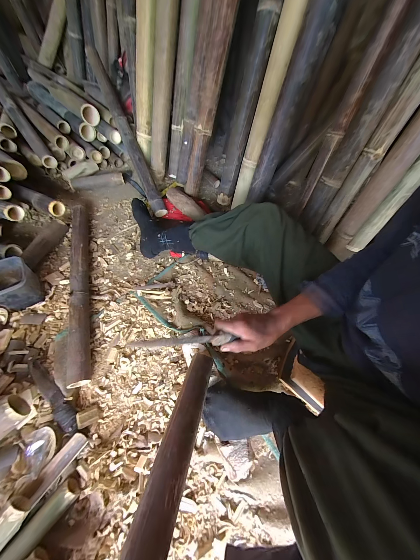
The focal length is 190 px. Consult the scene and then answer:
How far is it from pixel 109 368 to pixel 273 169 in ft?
2.697

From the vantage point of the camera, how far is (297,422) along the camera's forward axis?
10.83 inches

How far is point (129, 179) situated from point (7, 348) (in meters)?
0.806

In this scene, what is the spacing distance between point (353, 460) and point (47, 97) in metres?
1.576

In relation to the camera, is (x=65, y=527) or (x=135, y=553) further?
(x=65, y=527)

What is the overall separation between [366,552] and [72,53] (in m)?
1.935

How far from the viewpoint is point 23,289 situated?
0.544m

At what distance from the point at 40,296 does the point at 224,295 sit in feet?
1.924

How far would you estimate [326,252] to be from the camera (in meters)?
0.466

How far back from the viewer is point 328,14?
44.5cm

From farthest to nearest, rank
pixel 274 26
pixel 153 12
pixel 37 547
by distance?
pixel 153 12 → pixel 274 26 → pixel 37 547

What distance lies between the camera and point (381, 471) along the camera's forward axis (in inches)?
4.87

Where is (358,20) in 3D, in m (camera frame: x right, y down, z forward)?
(0.551, -0.964, 0.711)

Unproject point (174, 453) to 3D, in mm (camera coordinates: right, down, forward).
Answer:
(-55, 269, 297)

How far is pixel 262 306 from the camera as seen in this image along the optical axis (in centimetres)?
64.9

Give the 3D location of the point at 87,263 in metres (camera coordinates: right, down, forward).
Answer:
(-0.427, -0.058, 0.667)

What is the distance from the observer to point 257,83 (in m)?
0.606

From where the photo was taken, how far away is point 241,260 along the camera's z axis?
614 millimetres

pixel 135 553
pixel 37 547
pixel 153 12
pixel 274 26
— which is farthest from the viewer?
pixel 153 12

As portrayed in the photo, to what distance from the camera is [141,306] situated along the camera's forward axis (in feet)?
2.051

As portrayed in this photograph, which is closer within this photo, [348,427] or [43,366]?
[348,427]

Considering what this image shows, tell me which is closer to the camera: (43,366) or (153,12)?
(43,366)

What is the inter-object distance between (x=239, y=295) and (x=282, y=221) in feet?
0.944
